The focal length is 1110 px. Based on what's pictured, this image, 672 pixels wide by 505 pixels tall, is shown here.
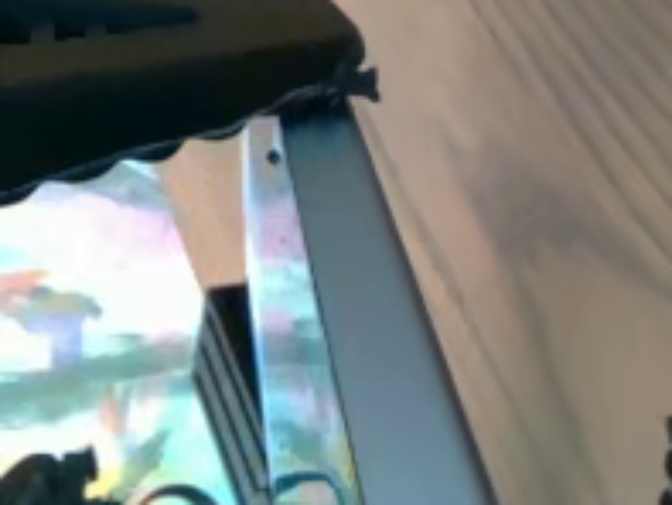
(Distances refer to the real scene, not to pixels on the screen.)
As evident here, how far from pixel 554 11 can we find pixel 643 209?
5.6cm

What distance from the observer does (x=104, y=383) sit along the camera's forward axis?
1.086 metres

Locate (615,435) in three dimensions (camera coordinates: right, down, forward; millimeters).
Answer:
(67, 43, 271)

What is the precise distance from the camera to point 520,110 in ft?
0.948

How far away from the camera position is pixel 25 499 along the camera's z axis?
3.54 inches

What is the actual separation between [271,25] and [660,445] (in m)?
0.181

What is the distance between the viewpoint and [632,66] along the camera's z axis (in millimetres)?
246

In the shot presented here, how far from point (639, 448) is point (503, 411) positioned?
2.32 inches

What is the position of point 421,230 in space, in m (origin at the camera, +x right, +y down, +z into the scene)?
(0.027, -0.008, 0.348)

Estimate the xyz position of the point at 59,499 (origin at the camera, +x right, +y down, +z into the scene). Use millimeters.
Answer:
(-23, 21, 97)

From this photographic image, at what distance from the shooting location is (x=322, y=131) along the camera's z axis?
108 millimetres

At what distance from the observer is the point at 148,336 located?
1067 millimetres

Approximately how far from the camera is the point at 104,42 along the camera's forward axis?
0.313 ft

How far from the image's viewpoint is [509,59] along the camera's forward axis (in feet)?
0.955

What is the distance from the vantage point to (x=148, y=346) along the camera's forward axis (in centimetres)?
107.4
